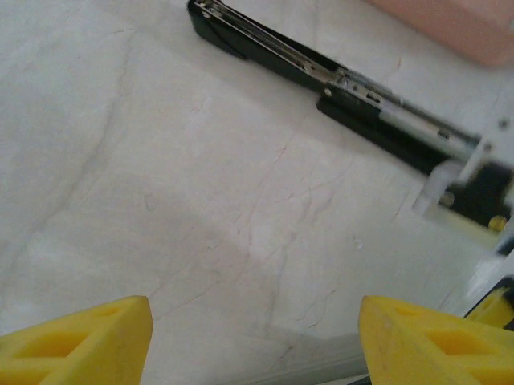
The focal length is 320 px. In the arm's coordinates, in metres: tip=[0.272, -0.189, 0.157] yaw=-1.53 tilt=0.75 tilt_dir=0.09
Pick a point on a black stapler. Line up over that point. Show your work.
Black stapler: pixel (273, 52)
Where the gripper would land: (263, 298)
Error right in the image: about 0.012 m
Error up in the image: about 0.187 m
Image right, in the arm's axes = (cos(yaw), sin(yaw)) = (cos(-1.53), sin(-1.53)) = (0.041, -0.999)
Image up, in the arm's axes = (-sin(yaw), cos(yaw)) = (0.999, 0.041)
Move = error right * image right + error up * image up = 0.012 * (0.041, -0.999) + 0.187 * (0.999, 0.041) = (0.187, -0.004) m
Target = tip + move = (0.272, -0.189) + (0.187, -0.004) = (0.459, -0.193) m
Distance to move = sqrt(0.187^2 + (-0.004)^2) = 0.187 m
Lined up to begin with (within 0.02 m)? 0.187 >= 0.02, so no
